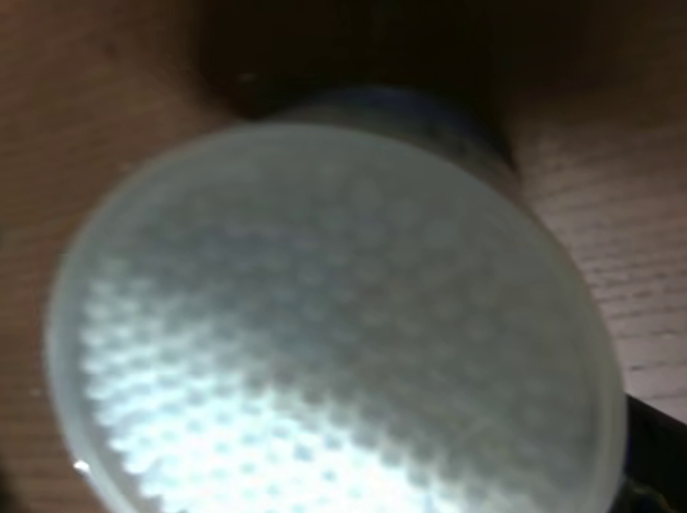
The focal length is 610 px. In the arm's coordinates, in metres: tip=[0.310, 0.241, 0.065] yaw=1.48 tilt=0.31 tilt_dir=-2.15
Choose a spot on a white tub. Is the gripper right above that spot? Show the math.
White tub: pixel (328, 344)
Spot straight below the gripper: (264, 452)
Gap right in the image ≈ 0.011 m
Gap up in the image ≈ 0.024 m
Image right, in the arm's axes = (cos(yaw), sin(yaw)) = (cos(1.48), sin(1.48)) = (0.091, 0.996)
Image up, in the arm's axes = (-sin(yaw), cos(yaw)) = (-0.996, 0.091)
Move = gap right · image right + gap up · image up = 0.011 · (0.091, 0.996) + 0.024 · (-0.996, 0.091) = (-0.023, 0.013) m
New position = tip + move = (0.310, 0.241) + (-0.023, 0.013) = (0.287, 0.254) m
Length of the move = √((-0.023)² + 0.013²) = 0.026 m
Lined up (within 0.02 m)? 0.026 ≥ 0.02, so no
